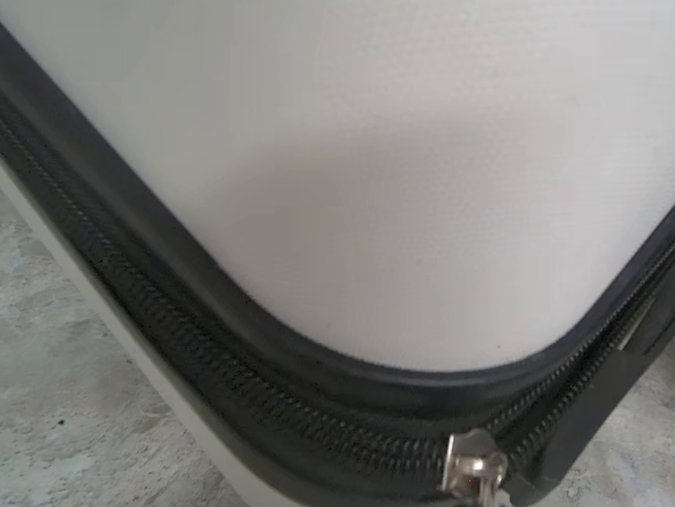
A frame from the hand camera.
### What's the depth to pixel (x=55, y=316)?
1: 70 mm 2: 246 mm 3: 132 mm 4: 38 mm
2

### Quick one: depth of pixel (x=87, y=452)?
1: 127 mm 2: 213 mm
2

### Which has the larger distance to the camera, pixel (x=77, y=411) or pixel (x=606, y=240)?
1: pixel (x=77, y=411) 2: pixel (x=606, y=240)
1

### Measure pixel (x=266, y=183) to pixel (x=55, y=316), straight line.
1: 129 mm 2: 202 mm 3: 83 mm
2

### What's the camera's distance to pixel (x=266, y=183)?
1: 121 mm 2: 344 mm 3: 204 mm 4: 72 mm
4

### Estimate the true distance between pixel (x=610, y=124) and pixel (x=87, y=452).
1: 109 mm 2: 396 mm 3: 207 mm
3

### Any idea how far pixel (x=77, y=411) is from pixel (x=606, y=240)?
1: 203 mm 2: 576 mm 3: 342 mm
1

